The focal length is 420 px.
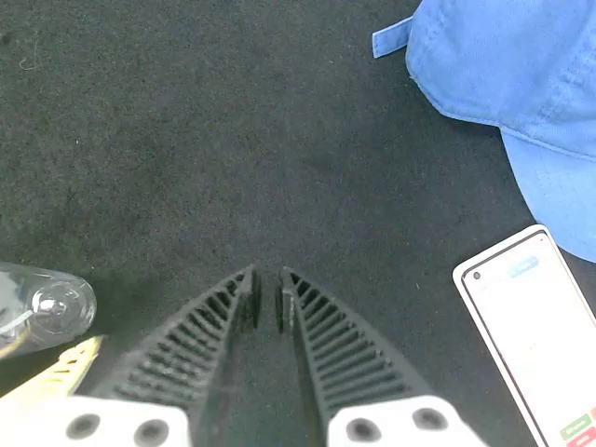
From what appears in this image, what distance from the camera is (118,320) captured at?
0.248 metres

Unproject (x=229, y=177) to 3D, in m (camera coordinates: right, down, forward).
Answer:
(-0.039, -0.025, 0.262)

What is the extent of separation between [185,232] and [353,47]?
6.33 inches

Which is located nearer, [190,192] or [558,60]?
[558,60]

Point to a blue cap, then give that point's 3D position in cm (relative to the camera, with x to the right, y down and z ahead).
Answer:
(503, 65), at (11.4, -8.3, 23.1)

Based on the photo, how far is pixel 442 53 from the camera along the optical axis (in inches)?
9.63

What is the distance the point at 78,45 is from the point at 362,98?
17.9 cm

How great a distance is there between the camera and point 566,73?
215 mm

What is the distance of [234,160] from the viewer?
26.3 centimetres

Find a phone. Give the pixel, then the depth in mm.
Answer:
(535,326), 267 mm

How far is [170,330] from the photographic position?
0.100 metres

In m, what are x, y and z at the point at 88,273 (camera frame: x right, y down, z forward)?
(-0.119, 0.032, 0.248)

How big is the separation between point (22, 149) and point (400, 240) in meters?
0.235

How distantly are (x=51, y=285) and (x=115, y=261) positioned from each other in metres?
0.037

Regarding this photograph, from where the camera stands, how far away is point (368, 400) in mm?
83

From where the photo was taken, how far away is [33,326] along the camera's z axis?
20.6 cm

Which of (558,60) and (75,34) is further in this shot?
(75,34)

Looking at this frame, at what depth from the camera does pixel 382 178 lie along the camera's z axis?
0.887 feet
